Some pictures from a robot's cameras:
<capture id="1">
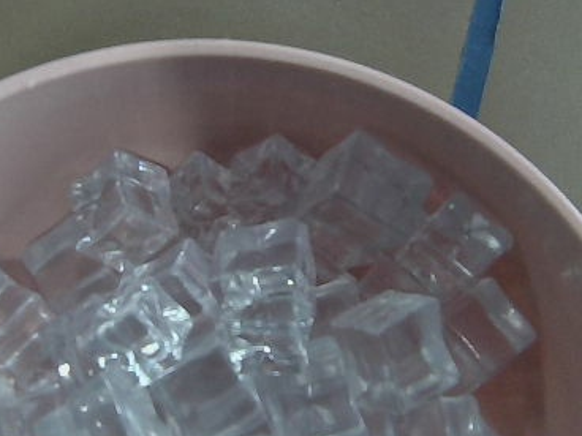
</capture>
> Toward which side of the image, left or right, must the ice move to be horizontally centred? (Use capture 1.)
left
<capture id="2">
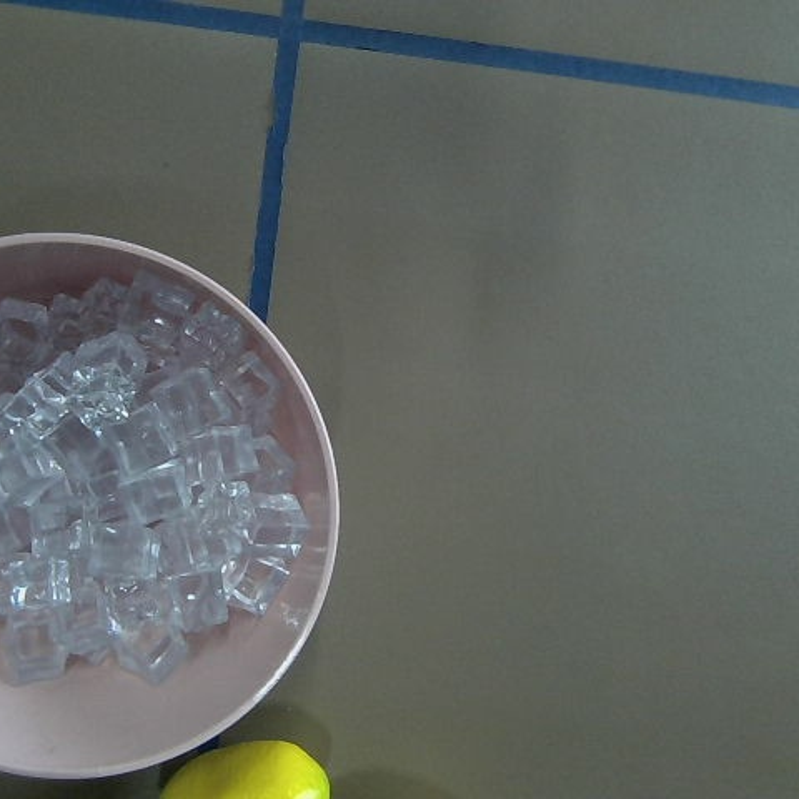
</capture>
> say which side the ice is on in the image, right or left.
left
